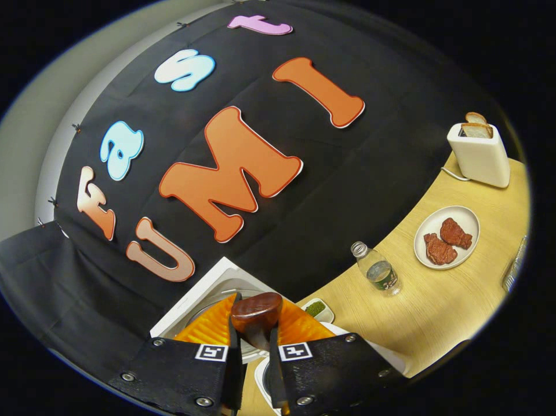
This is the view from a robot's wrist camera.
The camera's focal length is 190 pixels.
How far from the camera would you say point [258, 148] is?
About 49.2cm.

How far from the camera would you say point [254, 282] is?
About 25.5cm.

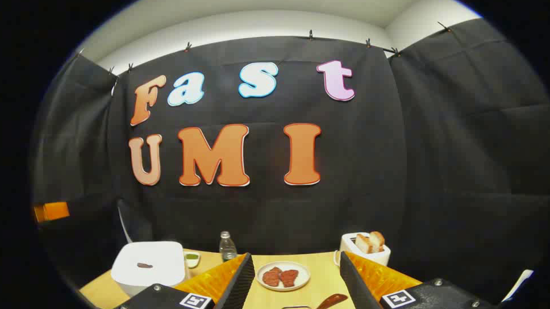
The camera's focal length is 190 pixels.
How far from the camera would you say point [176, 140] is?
About 83.3cm.

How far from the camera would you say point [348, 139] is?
About 81.3cm.

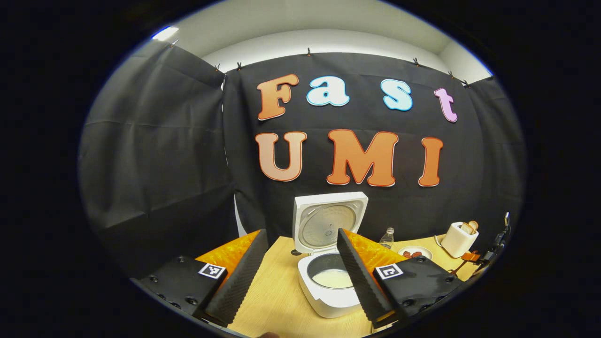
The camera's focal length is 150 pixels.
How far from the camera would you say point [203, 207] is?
About 66.6cm.

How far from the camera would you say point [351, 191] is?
About 74.2cm.

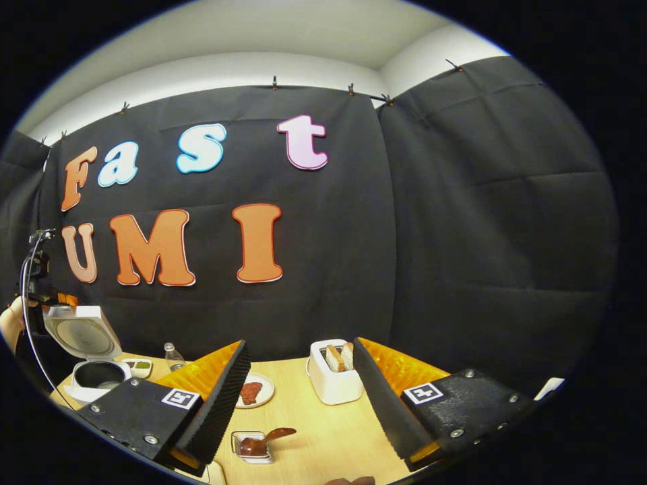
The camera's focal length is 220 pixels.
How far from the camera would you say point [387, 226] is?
About 88.6cm.

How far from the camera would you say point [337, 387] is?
About 44.3cm.

